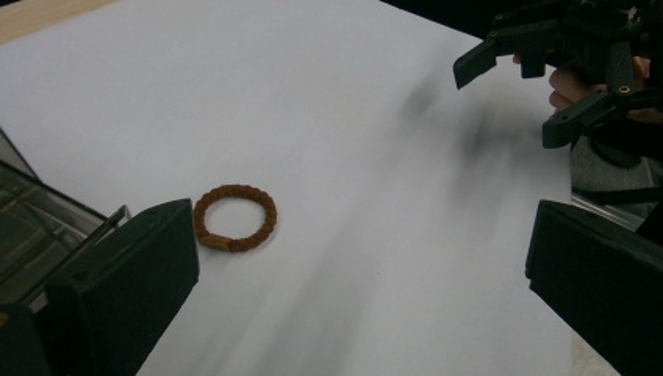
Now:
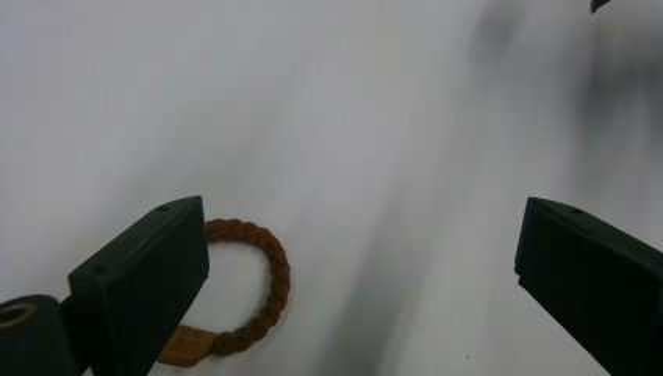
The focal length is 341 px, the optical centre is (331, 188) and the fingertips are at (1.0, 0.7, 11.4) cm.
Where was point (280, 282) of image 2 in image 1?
[271, 217]
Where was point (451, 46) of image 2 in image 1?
[388, 108]
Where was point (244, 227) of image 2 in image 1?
[252, 190]
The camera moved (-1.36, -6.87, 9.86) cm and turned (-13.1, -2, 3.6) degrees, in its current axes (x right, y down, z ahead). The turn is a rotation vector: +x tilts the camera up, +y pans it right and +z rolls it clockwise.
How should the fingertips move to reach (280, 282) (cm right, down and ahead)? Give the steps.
Same point in image 1: (271, 217)
Lens distortion: small
With the camera's turn undone = (271, 217) rotated by (13.1, 2, -3.6) degrees = (282, 142)
Shift in y = 142 - 282 = -140 px
Pixels from centre = 142 - 188 = -46 px
Depth = (focal length * move down - pixels from centre * move ahead) / shift = (341 * (-6.87) - (-46) * 9.86) / (-140) = (-2342.67 - (-453.56)) / (-140) = -1889.11 / (-140) = 13.5 cm
Right of the camera = (x - centre x) * depth / focal length = (280 - 331) * 13.5 / 341 = -2.0 cm
Down from the camera = (y - centre y) * depth / focal length = (282 - 188) * 13.5 / 341 = 3.7 cm
Offset = (right, down, depth) - fingertips = (-2.0, 3.7, 13.5) - (1.0, 0.7, 11.4) = (-3.0, 3.0, 2.1) cm
Between the fingers? no
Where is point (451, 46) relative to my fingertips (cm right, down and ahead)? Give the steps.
Same point in image 1: (388, 108)
Lens distortion: small
With the camera's turn undone = (388, 108) rotated by (13.1, 2, -3.6) degrees = (398, 14)
Shift in x = 398 - 451 = -53 px
Pixels from centre = 398 - 331 = 67 px
Depth = (focal length * move right - pixels from centre * move ahead) / shift = (341 * (-1.36) - 67 * 9.86) / (-53) = (-463.76 - 660.62) / (-53) = -1124.38 / (-53) = 21.2 cm
Right of the camera = (x - centre x) * depth / focal length = (451 - 331) * 21.2 / 341 = 7.5 cm
Down from the camera = (y - centre y) * depth / focal length = (46 - 188) * 21.2 / 341 = -8.8 cm
Offset = (right, down, depth) - fingertips = (7.5, -8.8, 21.2) - (1.0, 0.7, 11.4) = (6.5, -9.5, 9.8) cm
Between the fingers? no
